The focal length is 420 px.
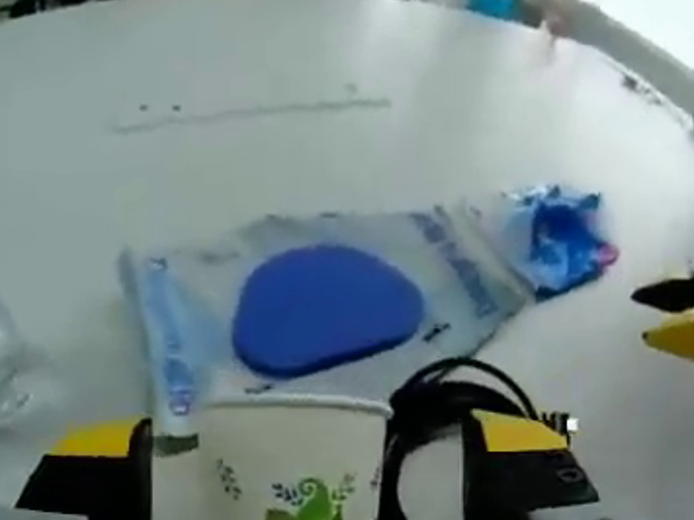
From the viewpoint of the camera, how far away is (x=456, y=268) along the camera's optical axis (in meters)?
0.264

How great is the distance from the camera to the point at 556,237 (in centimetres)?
31.9

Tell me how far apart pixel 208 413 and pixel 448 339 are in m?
0.153

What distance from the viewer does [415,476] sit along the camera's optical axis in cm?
18.2

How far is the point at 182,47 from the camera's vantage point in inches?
18.51

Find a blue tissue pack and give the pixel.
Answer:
(558, 233)

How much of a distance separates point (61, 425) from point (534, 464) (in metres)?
0.197

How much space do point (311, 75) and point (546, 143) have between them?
308 mm

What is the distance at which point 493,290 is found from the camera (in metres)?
0.252

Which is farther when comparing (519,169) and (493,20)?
(493,20)

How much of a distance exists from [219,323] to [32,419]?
114 millimetres

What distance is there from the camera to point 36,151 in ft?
0.915

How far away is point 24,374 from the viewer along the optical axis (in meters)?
0.162

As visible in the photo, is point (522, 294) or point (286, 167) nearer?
point (522, 294)

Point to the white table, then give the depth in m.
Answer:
[216,57], 0.458 m

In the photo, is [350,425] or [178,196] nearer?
[350,425]

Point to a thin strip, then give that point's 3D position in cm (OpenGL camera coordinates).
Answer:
[245,112], at (-9.5, 14.2, -37.2)

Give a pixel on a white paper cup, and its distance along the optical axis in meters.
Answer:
(294, 517), 0.105 meters

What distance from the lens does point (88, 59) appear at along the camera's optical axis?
0.419 meters

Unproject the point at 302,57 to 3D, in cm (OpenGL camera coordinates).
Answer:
(-5.4, 26.5, -49.7)

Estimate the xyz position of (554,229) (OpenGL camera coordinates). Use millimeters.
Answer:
(176, 24, -319)

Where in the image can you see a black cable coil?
(450, 438)
